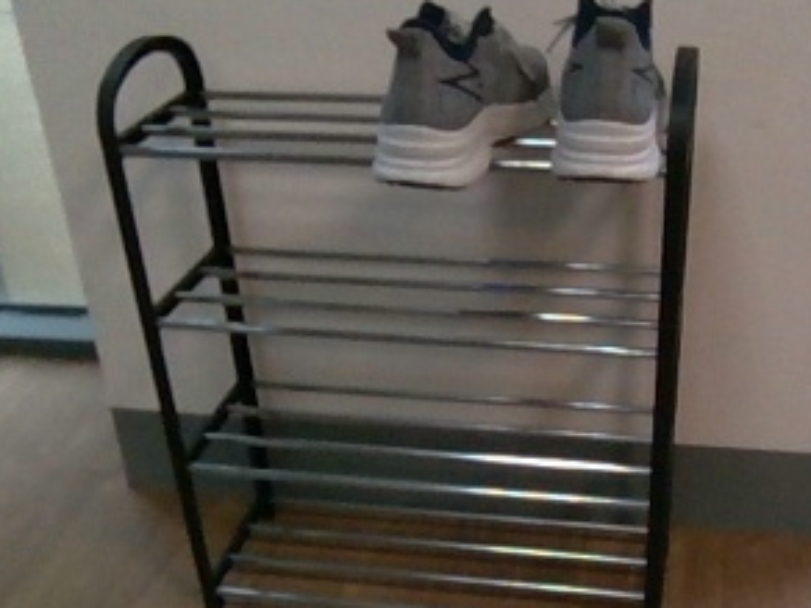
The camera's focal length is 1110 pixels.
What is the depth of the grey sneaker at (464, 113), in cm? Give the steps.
True size: about 12.9 cm
Endpoints: (457, 186), (475, 18)
Apparent size = sqrt((475 - 457)^2 + (186 - 18)^2) = 169 px
Distance = focal length * true size / apparent size = 1110 * 12.9 / 169 = 84.7 cm
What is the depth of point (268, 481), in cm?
132.8
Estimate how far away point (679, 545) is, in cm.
127.3
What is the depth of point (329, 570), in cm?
124.2
